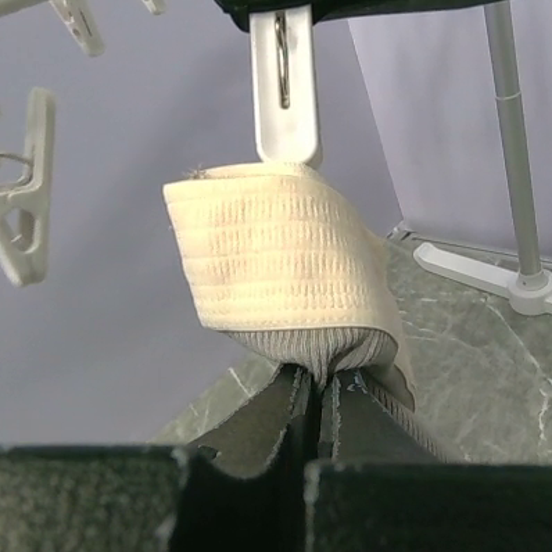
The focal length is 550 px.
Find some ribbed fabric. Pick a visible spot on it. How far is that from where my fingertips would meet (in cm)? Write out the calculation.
Where the fingertips would meet: pixel (326, 353), depth ~ 14.9 cm
Ribbed fabric: pixel (283, 264), depth ~ 12.3 cm
Ahead = object depth - fingertip depth = 12.3 - 14.9 = -2.6 cm
Right of the fingertips ~ -0.9 cm
Down from the fingertips ~ -2.3 cm
Straight-line distance = sqrt(ahead**2 + right**2 + down**2) = sqrt((-2.6)**2 + (-0.9)**2 + (-2.3)**2) = 3.6 cm
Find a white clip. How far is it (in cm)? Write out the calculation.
Location: (283, 64)
Edges: (279, 12), (289, 161)
Size in the image = sqrt((289 - 279)**2 + (161 - 12)**2) = 149 px
Physical size ~ 3.6 cm
Distance from the camera = focal length * physical size / size in the image = 550 * 3.6 / 149 = 13.3 cm
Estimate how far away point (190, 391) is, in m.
0.69
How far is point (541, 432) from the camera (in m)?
0.51
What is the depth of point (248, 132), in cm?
68.1
